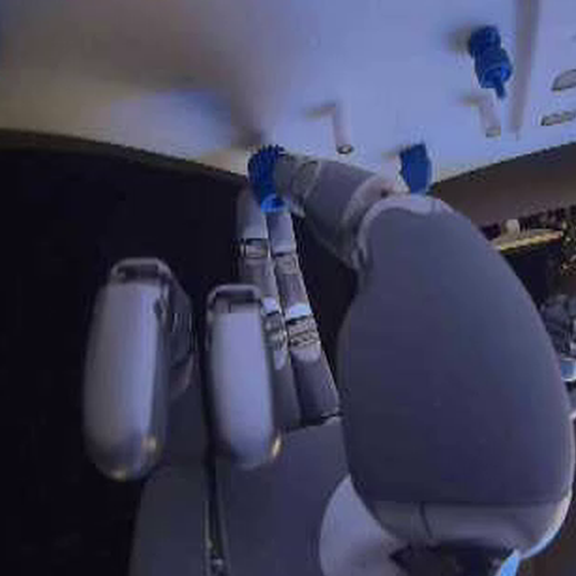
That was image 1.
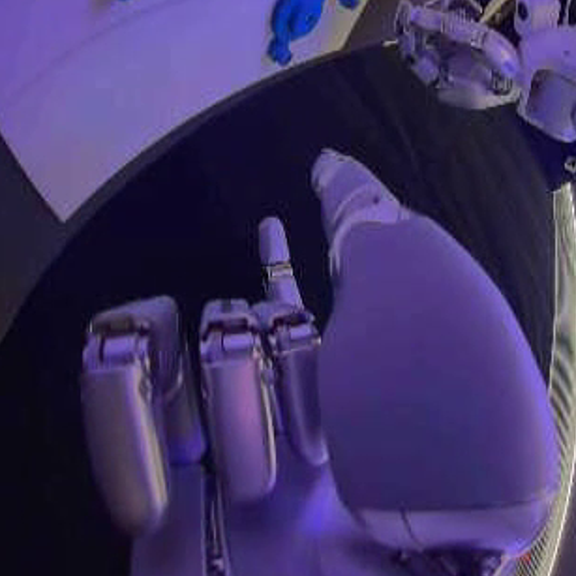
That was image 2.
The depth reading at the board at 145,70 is 14 cm.
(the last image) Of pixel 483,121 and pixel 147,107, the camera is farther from pixel 483,121.
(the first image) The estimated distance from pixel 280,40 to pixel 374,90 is 5 cm.
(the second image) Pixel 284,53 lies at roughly 22 cm from the camera.
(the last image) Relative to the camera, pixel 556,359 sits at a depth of 96 cm.
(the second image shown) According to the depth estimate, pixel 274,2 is 17 cm from the camera.
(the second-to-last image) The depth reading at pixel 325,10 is 6 cm.
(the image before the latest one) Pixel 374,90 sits 9 cm from the camera.
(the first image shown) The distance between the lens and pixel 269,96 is 9 cm.
